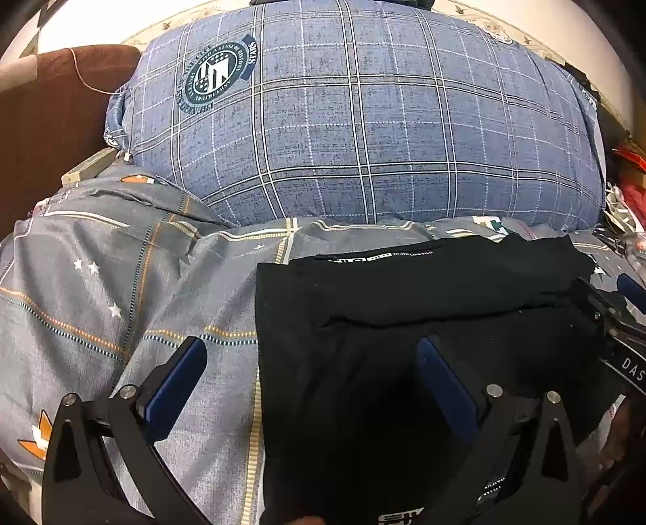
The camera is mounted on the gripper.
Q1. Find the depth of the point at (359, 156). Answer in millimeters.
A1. approx. 348 mm

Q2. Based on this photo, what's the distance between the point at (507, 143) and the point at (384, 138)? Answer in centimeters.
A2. approx. 25.7 cm

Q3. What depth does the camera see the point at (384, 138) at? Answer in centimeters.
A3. approx. 33.6 cm

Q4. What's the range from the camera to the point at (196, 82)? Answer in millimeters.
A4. approx. 311 mm

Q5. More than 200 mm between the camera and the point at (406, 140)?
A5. yes

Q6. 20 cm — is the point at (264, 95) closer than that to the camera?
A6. no

